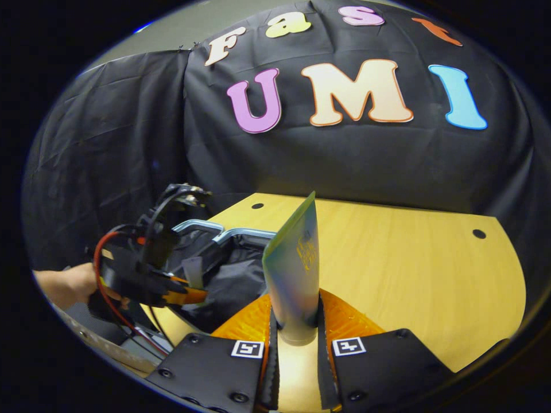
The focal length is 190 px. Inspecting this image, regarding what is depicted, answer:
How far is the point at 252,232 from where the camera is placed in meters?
0.481

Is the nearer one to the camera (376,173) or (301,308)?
(301,308)

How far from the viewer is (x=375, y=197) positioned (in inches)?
24.55

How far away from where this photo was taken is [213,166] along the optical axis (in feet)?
3.121

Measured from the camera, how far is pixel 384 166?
21.81 inches

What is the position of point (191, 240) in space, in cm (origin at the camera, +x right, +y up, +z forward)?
(-28.8, -12.6, 57.2)

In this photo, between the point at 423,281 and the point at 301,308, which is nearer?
the point at 301,308

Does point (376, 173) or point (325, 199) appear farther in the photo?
point (325, 199)

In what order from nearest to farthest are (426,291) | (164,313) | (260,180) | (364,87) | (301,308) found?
1. (301,308)
2. (426,291)
3. (164,313)
4. (364,87)
5. (260,180)

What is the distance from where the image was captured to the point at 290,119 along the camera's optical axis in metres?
0.646

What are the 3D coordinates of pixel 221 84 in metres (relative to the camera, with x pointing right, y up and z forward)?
(-0.294, 0.694, 0.702)

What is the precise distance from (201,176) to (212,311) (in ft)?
2.852

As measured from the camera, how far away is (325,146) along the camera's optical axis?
0.633m

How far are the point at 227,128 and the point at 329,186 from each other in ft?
1.875

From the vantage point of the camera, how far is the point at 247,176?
0.878m

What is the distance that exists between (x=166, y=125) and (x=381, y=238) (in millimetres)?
1187

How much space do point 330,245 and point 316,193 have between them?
0.327 m

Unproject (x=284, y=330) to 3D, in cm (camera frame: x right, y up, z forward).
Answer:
(0.3, -9.0, 9.3)

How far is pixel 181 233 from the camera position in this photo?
1.964 ft

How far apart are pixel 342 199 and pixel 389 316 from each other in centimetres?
53.9

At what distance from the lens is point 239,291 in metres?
0.377

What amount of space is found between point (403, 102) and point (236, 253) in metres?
0.783

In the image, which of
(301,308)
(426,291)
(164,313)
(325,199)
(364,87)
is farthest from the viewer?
(325,199)
